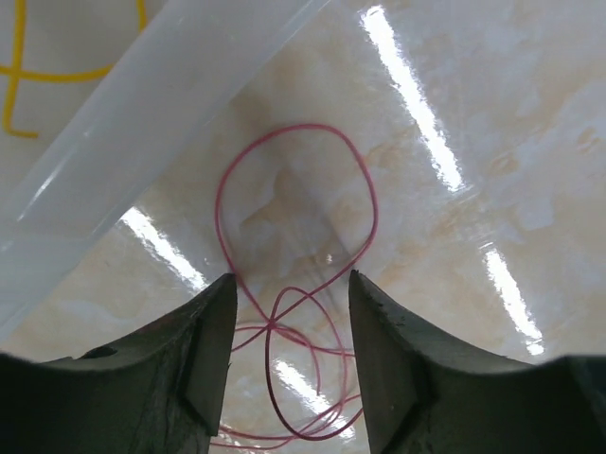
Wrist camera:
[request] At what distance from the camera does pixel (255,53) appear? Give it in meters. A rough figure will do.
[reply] Around 0.11 meters.
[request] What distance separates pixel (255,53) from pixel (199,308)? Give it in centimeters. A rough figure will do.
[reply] 8 centimeters
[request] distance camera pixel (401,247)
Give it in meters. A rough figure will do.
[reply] Close to 0.15 meters.
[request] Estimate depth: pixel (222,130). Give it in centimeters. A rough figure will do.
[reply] 13 centimeters from the camera.
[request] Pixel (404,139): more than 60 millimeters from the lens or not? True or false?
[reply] True.
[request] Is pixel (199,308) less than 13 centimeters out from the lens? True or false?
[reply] True.
